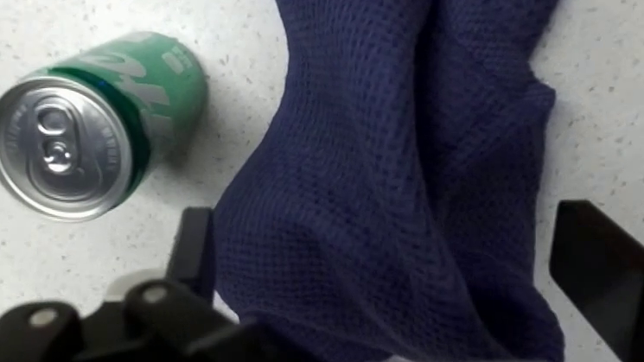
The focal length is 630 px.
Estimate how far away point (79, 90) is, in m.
0.214
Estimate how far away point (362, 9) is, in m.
0.254
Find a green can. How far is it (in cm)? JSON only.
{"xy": [96, 116], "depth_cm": 21.6}
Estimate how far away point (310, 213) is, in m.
0.277
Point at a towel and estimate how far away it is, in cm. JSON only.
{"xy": [376, 209], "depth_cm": 26.4}
